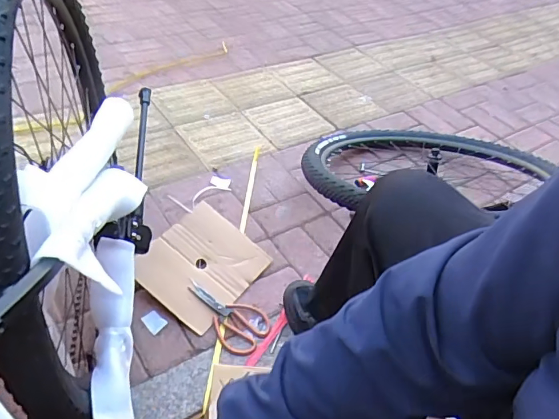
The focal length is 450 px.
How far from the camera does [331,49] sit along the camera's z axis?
6.145 feet

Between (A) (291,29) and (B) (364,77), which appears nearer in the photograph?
(B) (364,77)

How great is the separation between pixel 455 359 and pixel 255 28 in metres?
1.843

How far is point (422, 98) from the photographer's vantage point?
5.483 feet

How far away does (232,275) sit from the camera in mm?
1032

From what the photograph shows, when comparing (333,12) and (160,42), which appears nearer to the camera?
(160,42)

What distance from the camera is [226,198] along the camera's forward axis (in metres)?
1.227

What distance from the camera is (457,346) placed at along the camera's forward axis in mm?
335

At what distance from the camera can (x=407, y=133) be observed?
56.72 inches

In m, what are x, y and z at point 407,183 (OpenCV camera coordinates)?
(0.165, -0.033, 0.584)

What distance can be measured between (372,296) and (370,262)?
0.161 m

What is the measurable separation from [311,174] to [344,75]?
815 mm

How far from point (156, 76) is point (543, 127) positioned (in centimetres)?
137.0

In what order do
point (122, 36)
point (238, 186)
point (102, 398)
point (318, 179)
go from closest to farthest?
point (102, 398), point (318, 179), point (238, 186), point (122, 36)

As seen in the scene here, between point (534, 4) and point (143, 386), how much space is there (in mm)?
2569

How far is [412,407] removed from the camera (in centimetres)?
36.6

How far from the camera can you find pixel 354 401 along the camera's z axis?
384 mm

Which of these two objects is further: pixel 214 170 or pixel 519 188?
pixel 214 170

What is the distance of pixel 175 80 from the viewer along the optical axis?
1611 millimetres

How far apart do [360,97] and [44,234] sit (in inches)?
54.80

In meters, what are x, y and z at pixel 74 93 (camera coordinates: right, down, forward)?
(-0.372, -0.210, 0.825)

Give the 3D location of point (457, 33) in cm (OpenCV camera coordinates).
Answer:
(80.8, -79.8, 206.1)

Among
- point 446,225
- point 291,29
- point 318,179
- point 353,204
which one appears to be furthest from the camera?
point 291,29
